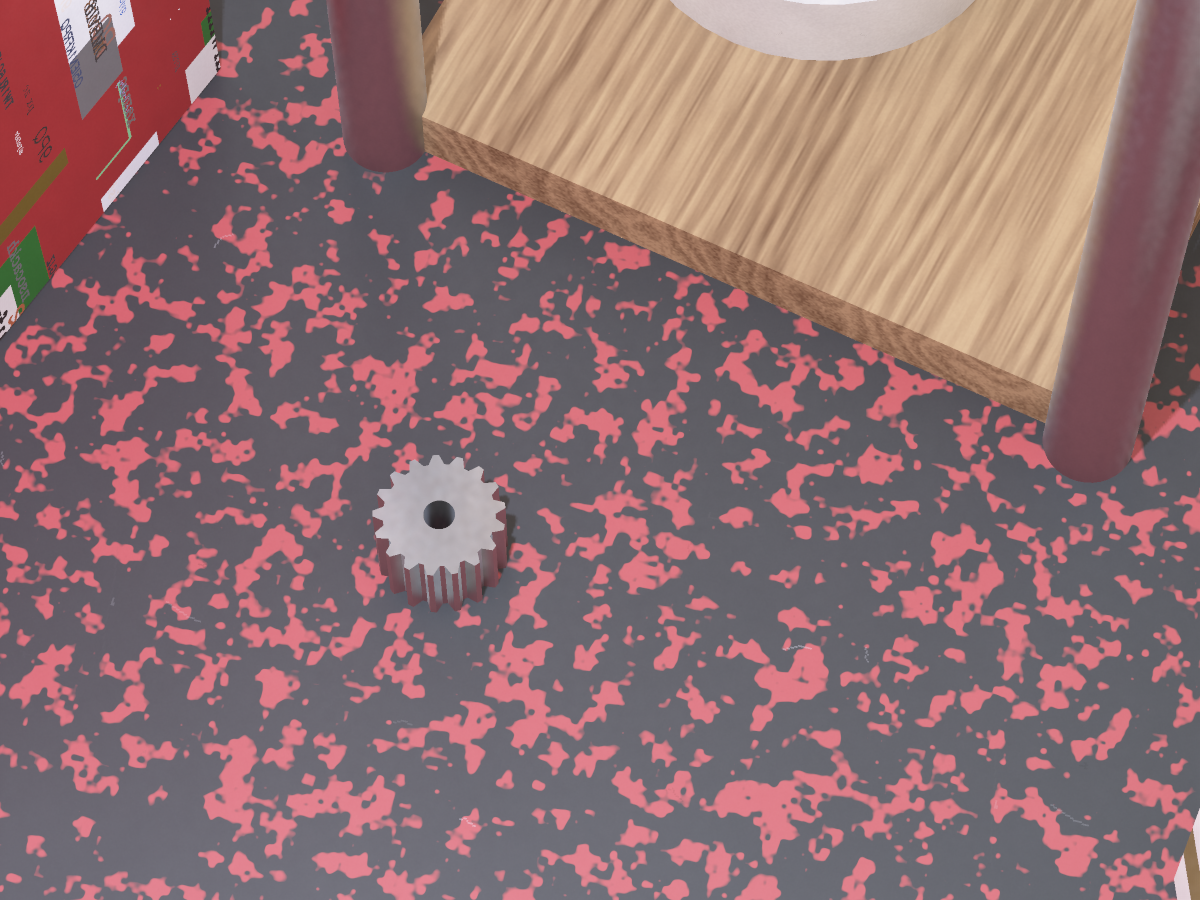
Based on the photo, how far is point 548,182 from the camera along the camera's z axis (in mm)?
912

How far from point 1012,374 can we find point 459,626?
13.6cm

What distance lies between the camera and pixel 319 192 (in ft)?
3.031

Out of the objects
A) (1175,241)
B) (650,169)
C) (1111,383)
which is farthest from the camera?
(650,169)

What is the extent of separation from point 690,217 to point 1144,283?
0.133 m

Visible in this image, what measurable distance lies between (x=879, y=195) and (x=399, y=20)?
0.119m

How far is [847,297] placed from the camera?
89.3 cm

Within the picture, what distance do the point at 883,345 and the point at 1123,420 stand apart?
0.213ft

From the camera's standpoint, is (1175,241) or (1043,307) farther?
(1043,307)

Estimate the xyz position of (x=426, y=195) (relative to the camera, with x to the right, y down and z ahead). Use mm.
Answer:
(-41, -59, 923)

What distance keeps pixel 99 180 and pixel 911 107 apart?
18.8 cm

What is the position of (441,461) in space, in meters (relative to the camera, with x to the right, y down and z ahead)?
(-0.035, 0.003, 0.871)

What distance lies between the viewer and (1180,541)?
883 millimetres

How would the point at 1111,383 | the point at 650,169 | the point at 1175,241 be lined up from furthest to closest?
the point at 650,169 > the point at 1111,383 > the point at 1175,241

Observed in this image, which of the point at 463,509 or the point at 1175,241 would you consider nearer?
the point at 1175,241

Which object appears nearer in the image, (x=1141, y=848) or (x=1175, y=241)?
(x=1175, y=241)

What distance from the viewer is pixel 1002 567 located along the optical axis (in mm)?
881

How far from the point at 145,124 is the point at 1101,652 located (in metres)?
0.251

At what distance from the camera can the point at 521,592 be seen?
87.8cm

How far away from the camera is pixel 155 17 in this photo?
890 millimetres

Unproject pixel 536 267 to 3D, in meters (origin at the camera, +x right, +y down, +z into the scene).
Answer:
(-0.015, -0.042, 0.915)

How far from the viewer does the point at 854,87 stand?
91.7cm

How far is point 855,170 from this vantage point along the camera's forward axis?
90.8 cm
